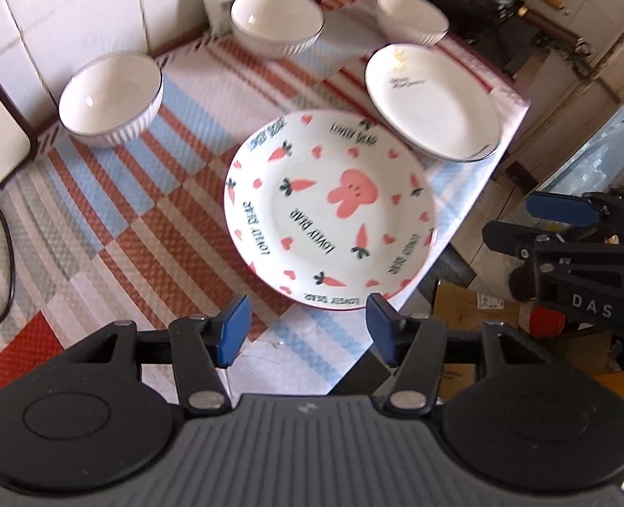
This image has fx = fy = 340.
shallower of the point at (x=77, y=133) and the point at (x=150, y=473)	the point at (x=150, y=473)
shallower of the point at (x=93, y=294) and the point at (x=595, y=212)	the point at (x=595, y=212)
shallower of the point at (x=343, y=344) and the point at (x=423, y=370)	the point at (x=423, y=370)
the point at (x=145, y=171) z distance from camera	0.316m
